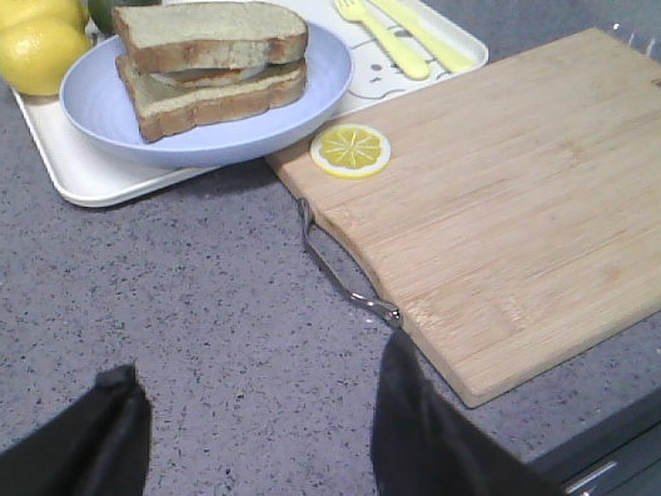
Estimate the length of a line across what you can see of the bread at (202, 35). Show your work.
True size ≈ 13.5 cm
Opposite edges: (123, 40), (306, 30)
Size in the image = √((306 − 123)² + (40 − 30)²) = 183 px
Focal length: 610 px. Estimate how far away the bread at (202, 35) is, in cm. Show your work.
Distance = focal length × true size ÷ size in the image = 610 × 13.5 ÷ 183 = 45.0 cm
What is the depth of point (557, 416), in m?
0.320
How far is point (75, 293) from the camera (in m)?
0.385
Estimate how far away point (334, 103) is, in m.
0.428
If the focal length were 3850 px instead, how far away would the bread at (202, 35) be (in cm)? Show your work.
Distance = focal length × true size ÷ size in the image = 3850 × 13.5 ÷ 183 = 284.0 cm
